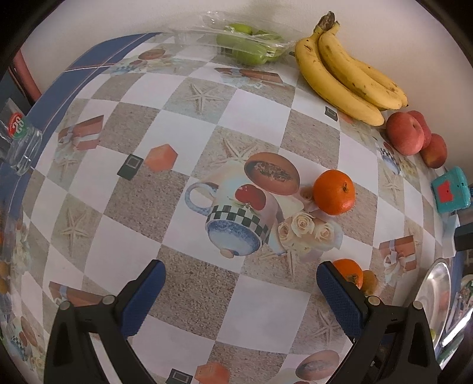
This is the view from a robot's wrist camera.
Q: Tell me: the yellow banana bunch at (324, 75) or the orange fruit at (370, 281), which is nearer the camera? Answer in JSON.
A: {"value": "orange fruit"}
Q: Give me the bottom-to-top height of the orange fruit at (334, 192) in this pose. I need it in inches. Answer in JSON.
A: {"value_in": 1.3}
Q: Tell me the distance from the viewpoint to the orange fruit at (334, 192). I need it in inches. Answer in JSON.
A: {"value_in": 5.2}
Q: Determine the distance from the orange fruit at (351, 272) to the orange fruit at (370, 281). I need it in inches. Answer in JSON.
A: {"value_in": 1.6}
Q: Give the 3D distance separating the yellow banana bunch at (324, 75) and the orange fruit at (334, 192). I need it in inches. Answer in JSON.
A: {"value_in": 6.8}
